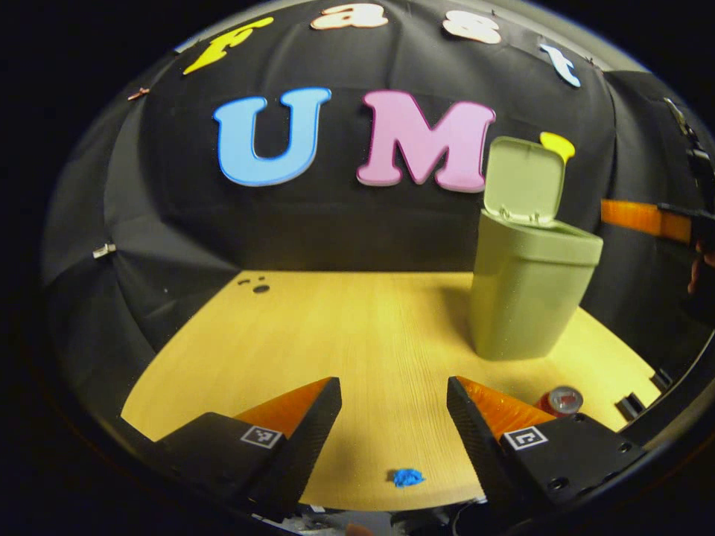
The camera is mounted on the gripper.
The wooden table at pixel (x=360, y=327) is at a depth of 504 millimetres.
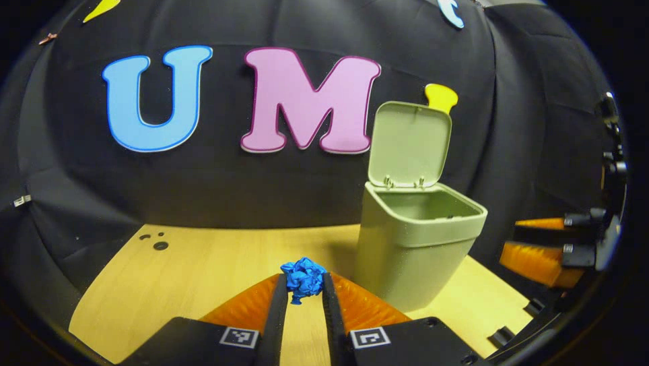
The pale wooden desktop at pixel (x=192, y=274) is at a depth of 435 millimetres.
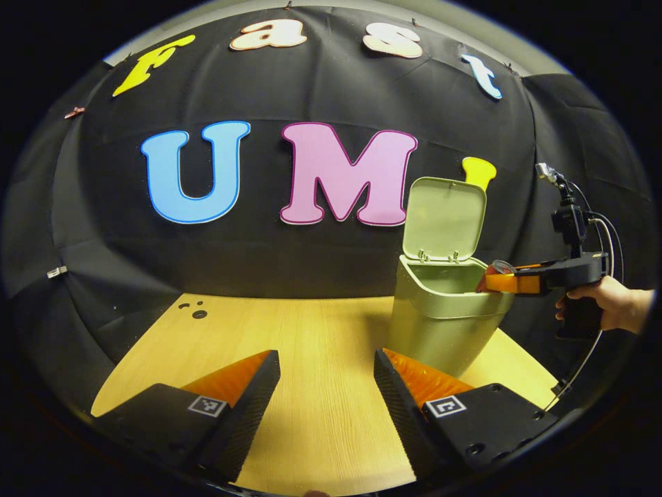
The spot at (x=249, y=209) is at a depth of 548 millimetres.
